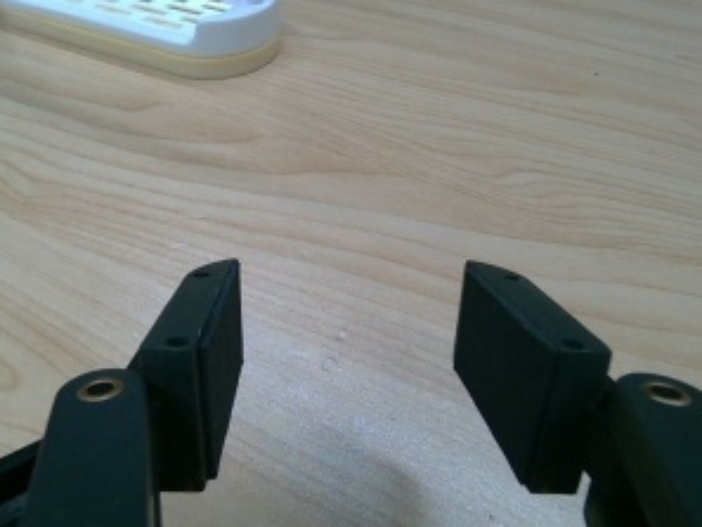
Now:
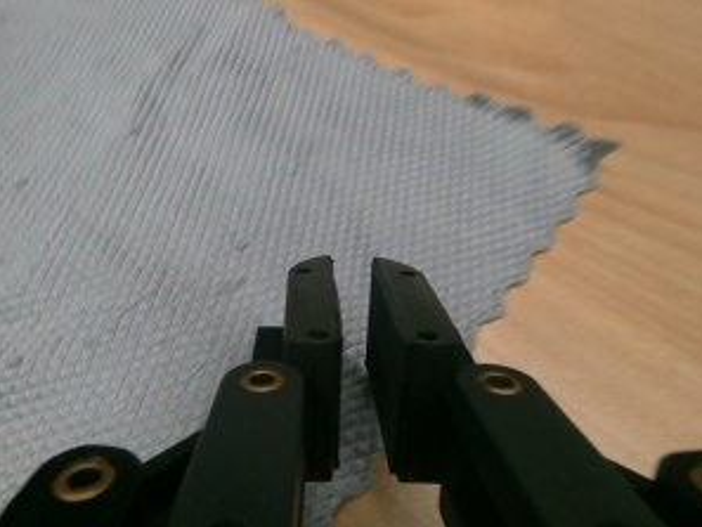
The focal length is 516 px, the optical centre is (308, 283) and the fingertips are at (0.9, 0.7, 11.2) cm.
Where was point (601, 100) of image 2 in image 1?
[285, 159]
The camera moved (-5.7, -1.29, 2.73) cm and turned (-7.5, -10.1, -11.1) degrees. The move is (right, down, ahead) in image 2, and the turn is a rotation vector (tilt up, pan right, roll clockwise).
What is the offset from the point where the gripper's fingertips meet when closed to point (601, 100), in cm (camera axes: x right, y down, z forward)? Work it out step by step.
Same point in image 1: (285, 159)
Lens distortion: small
Corrected for the turn = (285, 159) rotated by (7.5, 10.1, 11.1) degrees = (409, 90)
Parallax in x = 409 - 601 = -192 px
Pixels from centre = 409 - 308 = 101 px
Depth = (focal length * move right - pixels from centre * move ahead) / parallax = (516 * (-5.7) - 101 * 2.73) / (-192) = (-2941.2 - 275.73) / (-192) = -3216.93 / (-192) = 16.8 cm
Right of the camera = (x - centre x) * depth / focal length = (601 - 308) * 16.8 / 516 = 9.5 cm
Down from the camera = (y - centre y) * depth / focal length = (100 - 283) * 16.8 / 516 = -6.0 cm
From the fingertips = (right, down, depth) - fingertips = (9.5, -6.0, 16.8) - (0.9, 0.7, 11.2) = (8.6, -6.7, 5.6) cm
Between the fingers? no
